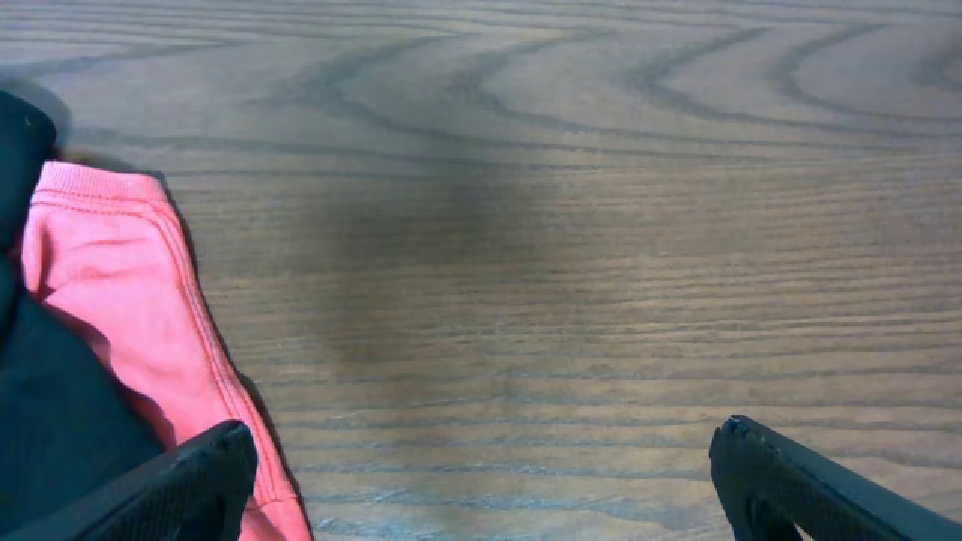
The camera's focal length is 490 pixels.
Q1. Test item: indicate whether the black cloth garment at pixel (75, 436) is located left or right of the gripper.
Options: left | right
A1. left

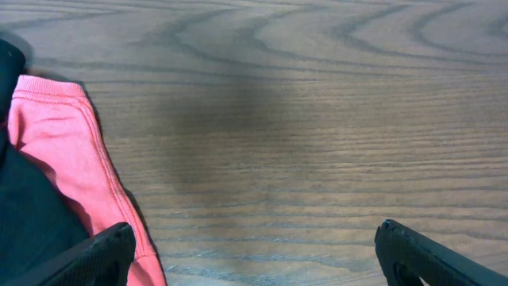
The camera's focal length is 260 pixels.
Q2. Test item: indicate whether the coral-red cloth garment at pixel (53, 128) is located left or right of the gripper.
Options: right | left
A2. left

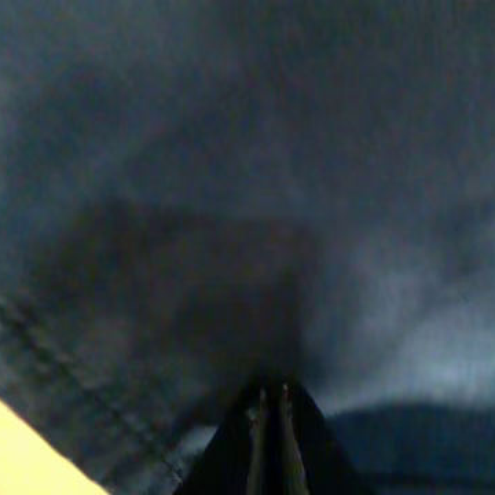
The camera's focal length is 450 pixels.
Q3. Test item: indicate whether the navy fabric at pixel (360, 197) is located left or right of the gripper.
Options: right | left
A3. right

